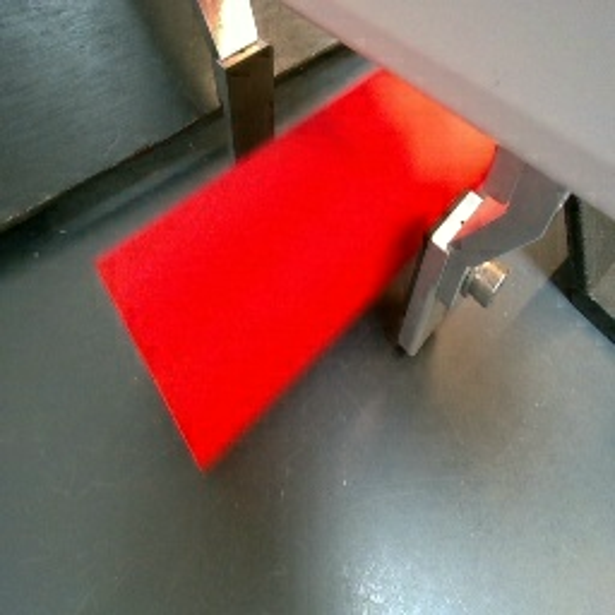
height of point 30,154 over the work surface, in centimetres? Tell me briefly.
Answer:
It's 2 cm up.
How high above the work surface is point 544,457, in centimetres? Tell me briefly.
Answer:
It's 0 cm up.
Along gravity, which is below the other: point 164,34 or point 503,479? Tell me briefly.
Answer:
Point 503,479 is lower.
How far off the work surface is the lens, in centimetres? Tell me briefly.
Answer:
It's 11 cm up.
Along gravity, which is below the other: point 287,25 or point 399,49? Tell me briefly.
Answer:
It's point 287,25.
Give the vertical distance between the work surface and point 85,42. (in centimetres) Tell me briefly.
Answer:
Its height is 4 cm.
